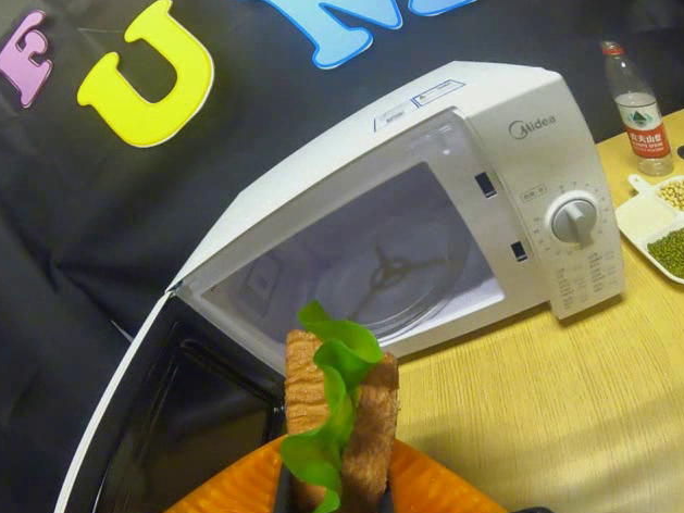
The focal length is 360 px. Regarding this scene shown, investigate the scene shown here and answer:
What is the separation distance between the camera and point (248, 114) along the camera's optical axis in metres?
0.57

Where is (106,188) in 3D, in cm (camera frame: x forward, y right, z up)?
(65.3, -52.9, 19.2)

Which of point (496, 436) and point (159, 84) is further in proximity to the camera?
point (159, 84)

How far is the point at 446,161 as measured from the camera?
223 mm

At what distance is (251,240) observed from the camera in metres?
0.27

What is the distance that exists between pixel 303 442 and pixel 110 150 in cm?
79.2

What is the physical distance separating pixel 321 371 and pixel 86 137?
826 millimetres

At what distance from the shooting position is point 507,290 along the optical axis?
0.953ft

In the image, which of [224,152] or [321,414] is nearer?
[321,414]

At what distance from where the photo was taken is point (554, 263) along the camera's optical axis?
26.1cm

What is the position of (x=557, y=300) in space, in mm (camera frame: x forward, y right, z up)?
(280, 202, -41)

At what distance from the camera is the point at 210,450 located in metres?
0.24

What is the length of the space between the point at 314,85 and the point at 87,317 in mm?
860

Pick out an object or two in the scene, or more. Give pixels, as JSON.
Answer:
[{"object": "microwave", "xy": [433, 210]}]

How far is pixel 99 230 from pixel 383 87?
0.71m

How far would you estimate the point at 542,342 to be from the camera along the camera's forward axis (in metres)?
0.29

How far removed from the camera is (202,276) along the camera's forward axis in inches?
11.76

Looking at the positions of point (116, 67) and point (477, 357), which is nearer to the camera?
point (477, 357)
